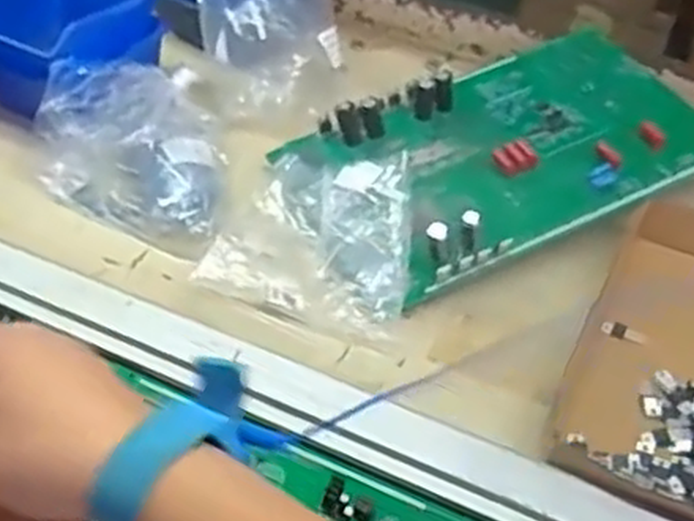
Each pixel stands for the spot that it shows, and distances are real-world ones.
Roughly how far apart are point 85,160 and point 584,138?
1.259 feet

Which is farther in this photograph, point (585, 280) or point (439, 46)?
point (439, 46)

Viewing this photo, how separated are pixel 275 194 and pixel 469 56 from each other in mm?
295

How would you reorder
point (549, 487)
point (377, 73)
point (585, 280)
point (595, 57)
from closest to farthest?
point (549, 487) → point (585, 280) → point (595, 57) → point (377, 73)

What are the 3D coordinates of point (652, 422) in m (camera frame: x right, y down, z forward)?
(0.185, 0.098, 0.547)

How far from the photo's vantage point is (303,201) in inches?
26.39

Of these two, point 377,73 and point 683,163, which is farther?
point 377,73

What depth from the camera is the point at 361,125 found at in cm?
71.5

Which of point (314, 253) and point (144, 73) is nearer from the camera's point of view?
point (314, 253)

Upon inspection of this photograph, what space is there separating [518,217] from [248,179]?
0.213 m

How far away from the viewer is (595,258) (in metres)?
0.628

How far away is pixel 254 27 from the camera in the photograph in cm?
73.1

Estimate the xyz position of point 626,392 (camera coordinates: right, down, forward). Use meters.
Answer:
(0.175, 0.082, 0.563)

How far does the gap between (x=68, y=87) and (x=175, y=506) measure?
1.425 ft

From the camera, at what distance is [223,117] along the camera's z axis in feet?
2.414

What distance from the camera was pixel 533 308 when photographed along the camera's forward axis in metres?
0.615

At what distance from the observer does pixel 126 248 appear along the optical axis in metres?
0.649

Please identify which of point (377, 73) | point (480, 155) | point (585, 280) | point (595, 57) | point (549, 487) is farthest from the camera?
point (377, 73)

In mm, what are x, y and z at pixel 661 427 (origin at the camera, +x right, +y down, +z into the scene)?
(190, 100, 544)

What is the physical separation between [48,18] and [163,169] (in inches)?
8.71

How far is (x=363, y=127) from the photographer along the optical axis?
71.4 centimetres

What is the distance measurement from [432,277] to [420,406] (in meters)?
0.101

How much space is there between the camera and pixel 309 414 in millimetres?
526
